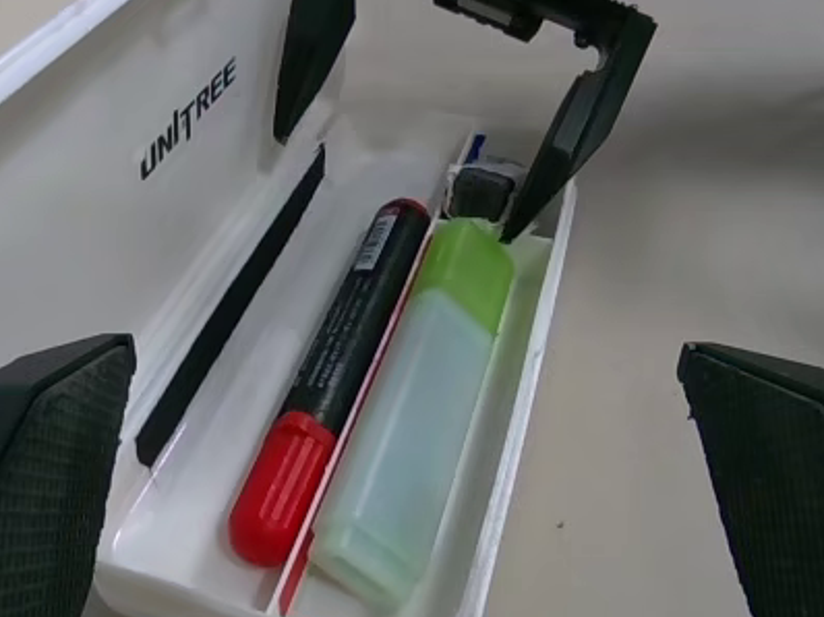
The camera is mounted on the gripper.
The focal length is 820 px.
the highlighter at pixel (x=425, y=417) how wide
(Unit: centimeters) 2.5
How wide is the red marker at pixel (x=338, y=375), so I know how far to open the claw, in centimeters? 1.5
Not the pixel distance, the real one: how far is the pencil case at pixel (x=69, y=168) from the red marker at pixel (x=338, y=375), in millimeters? 80
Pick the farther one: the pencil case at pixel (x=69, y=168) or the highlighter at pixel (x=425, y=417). highlighter
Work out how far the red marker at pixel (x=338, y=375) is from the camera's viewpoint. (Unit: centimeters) 20.1
